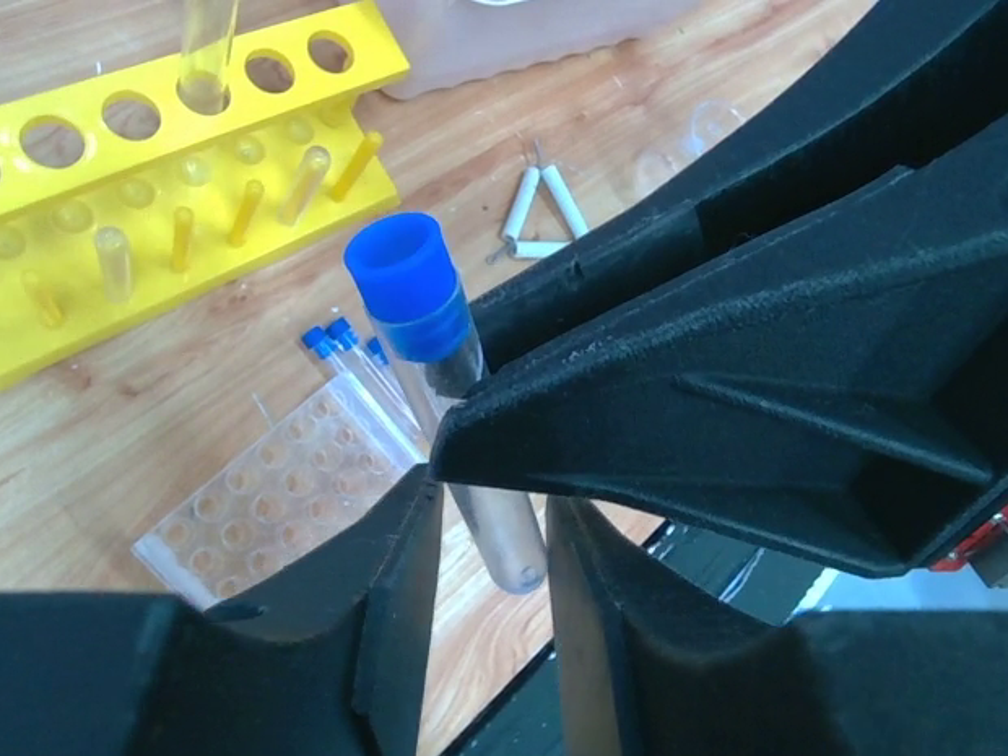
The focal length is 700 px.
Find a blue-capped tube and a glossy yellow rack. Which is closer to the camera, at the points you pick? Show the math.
Blue-capped tube: pixel (402, 269), depth ≈ 8.2 cm
Glossy yellow rack: pixel (200, 182), depth ≈ 36.7 cm
Comparison: 8.2 < 36.7
Answer: blue-capped tube
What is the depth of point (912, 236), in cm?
8.1
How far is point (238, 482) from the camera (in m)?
0.363
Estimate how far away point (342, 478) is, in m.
0.387
